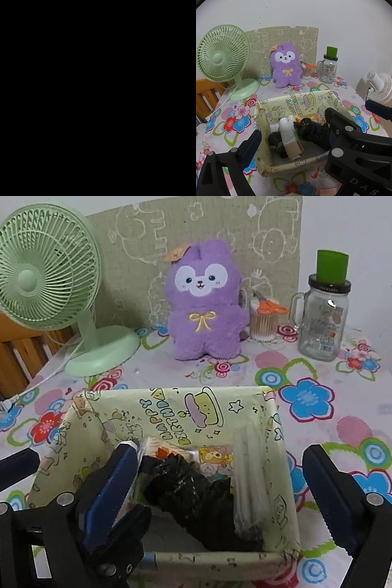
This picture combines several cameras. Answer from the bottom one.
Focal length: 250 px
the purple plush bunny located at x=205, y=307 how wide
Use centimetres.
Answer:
It measures about 12.2 cm.
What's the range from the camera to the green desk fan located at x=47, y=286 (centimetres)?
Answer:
Approximately 27.4 cm.
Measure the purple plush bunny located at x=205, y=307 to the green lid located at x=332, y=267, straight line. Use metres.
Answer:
Just about 0.213 m.
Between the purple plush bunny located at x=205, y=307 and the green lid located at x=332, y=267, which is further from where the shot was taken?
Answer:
That's the purple plush bunny.
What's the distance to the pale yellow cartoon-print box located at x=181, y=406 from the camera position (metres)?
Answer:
I'd say 0.232 m.
